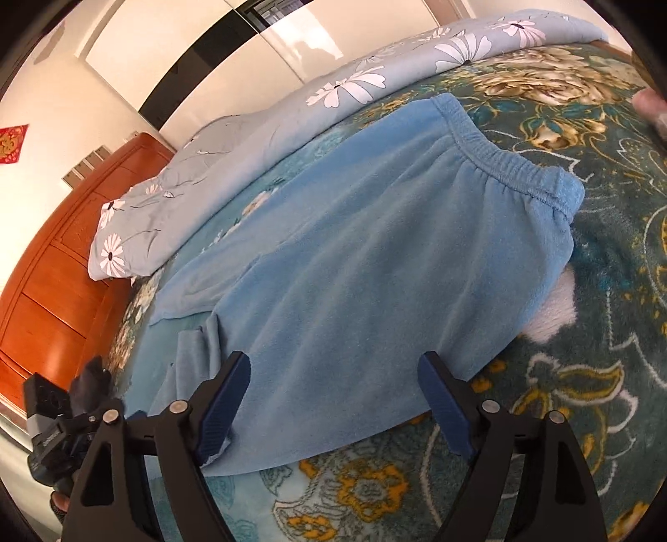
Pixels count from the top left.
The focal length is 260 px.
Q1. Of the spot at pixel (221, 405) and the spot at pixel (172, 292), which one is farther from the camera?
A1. The spot at pixel (172, 292)

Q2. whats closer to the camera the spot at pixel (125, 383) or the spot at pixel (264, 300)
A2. The spot at pixel (264, 300)

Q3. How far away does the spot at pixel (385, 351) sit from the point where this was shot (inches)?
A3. 5.0 in

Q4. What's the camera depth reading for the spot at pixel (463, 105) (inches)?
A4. 8.8 in

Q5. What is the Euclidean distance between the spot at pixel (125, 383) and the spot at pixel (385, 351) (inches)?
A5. 24.3 in

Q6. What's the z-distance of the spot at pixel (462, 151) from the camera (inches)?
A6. 6.1 in

